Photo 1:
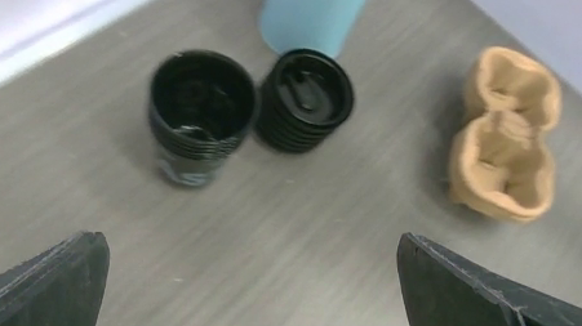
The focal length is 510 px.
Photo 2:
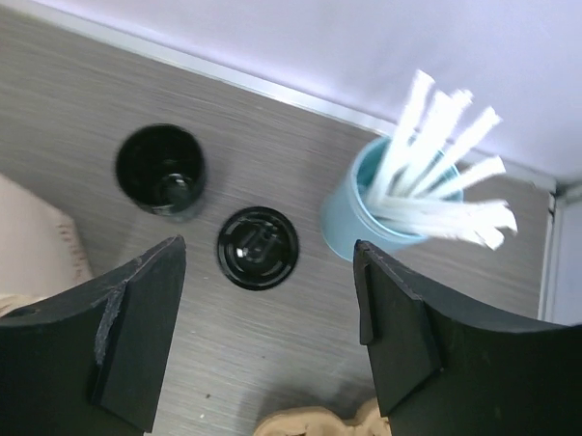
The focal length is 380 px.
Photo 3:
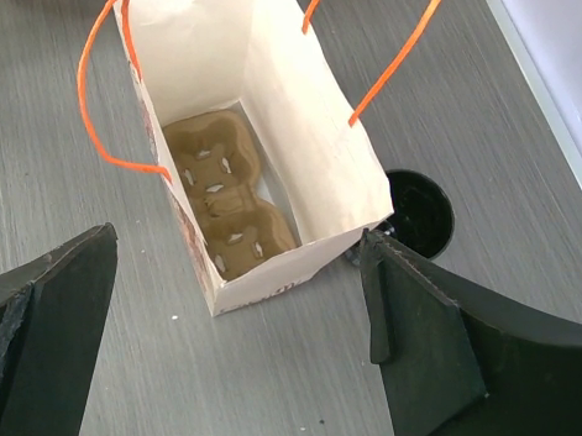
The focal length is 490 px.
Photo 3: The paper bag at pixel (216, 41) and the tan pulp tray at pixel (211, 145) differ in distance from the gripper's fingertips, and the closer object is the paper bag.
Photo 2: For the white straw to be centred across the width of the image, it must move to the left.
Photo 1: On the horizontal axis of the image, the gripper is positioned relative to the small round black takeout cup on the right.
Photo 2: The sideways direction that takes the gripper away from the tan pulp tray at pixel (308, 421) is left.
